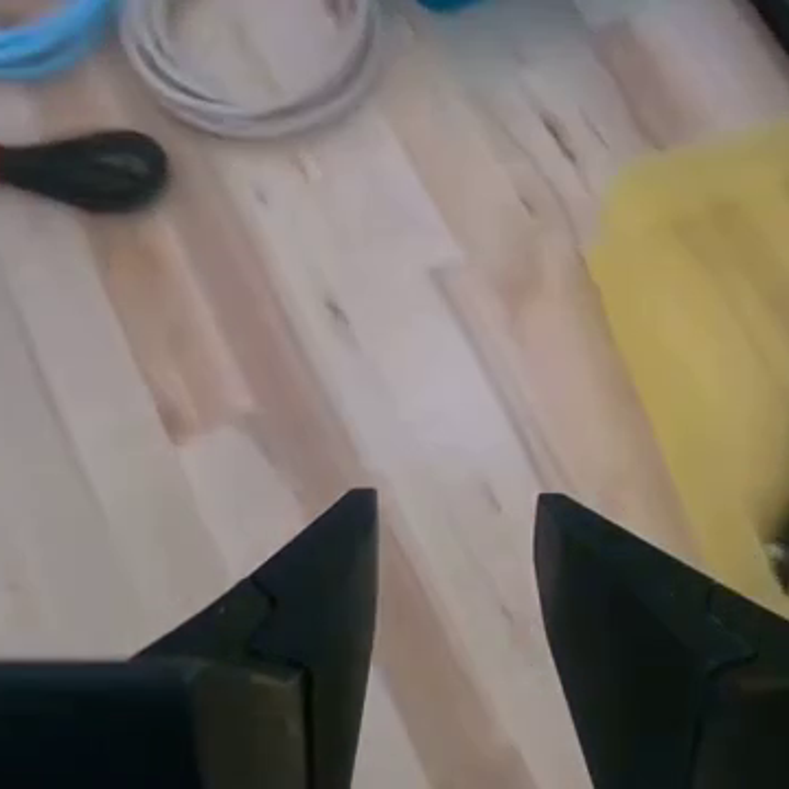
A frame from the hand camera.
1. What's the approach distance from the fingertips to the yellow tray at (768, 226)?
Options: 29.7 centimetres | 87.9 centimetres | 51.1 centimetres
29.7 centimetres
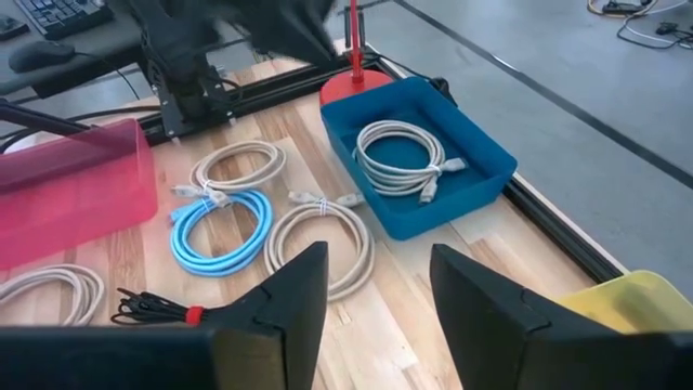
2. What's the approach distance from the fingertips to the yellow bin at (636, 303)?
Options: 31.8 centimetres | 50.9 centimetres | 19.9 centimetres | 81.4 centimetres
19.9 centimetres
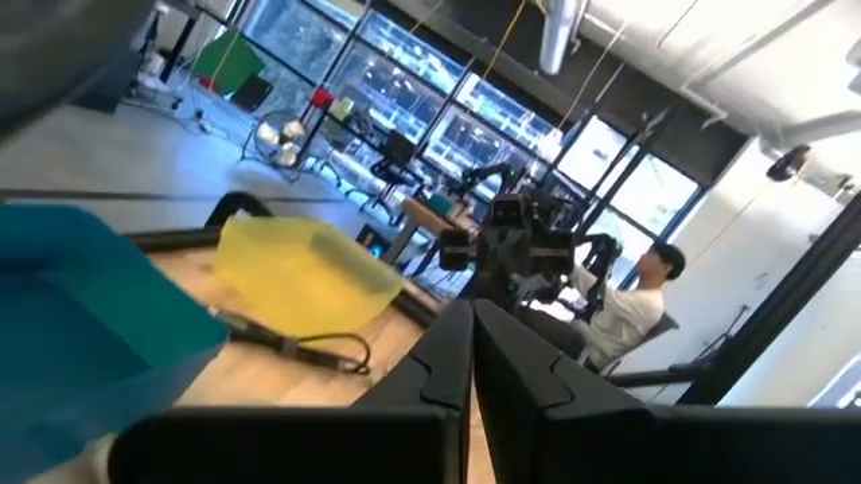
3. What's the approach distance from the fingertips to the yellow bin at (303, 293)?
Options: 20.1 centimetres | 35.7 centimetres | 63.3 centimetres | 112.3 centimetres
35.7 centimetres
